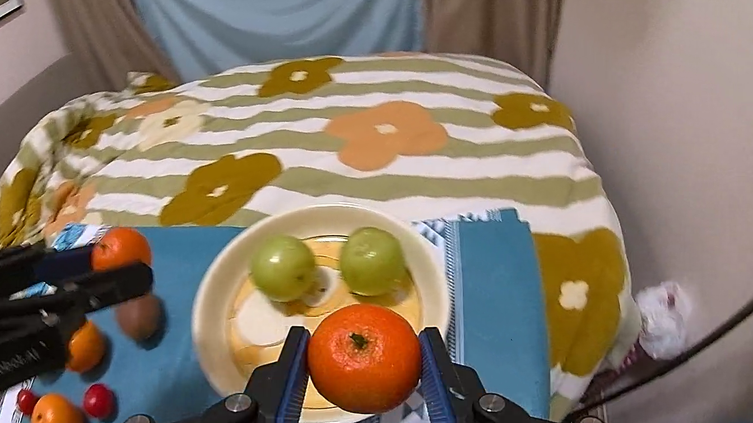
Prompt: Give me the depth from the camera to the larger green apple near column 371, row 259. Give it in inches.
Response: 10 inches.

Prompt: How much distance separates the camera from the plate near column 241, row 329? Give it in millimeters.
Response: 273 millimeters.

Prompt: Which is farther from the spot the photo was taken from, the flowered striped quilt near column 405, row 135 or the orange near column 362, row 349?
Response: The flowered striped quilt.

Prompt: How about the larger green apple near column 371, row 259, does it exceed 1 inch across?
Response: Yes.

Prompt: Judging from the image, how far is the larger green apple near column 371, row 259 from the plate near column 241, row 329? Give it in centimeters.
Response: 13 centimeters.

